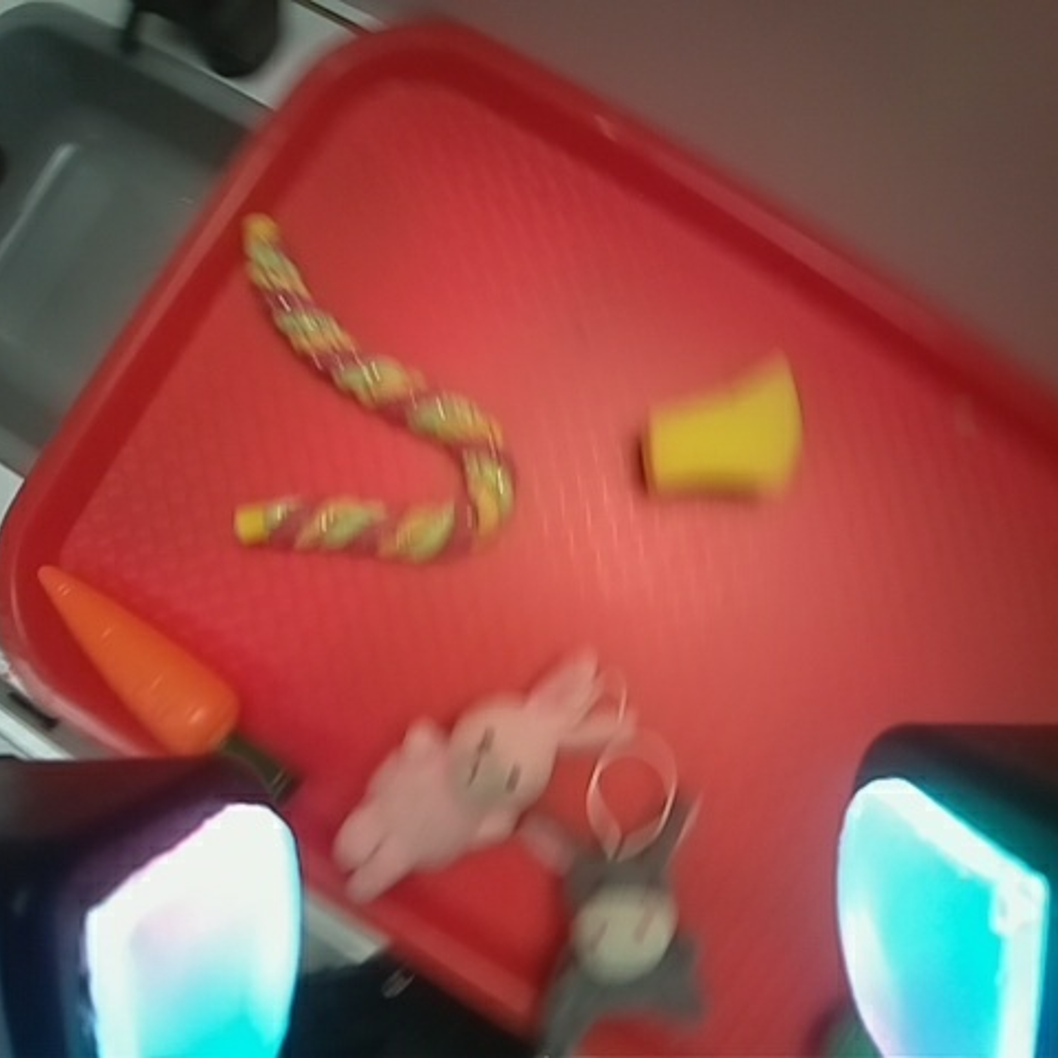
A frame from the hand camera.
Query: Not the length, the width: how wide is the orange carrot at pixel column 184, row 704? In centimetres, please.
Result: 2.5 centimetres
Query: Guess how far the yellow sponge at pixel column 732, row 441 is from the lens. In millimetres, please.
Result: 251 millimetres
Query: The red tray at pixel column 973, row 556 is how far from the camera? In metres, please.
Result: 0.278 metres
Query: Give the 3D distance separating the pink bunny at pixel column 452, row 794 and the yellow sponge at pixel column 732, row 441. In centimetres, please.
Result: 15.3 centimetres
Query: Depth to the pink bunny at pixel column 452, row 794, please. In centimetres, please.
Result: 23.9 centimetres
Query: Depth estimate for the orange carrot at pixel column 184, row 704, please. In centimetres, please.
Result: 24.8 centimetres
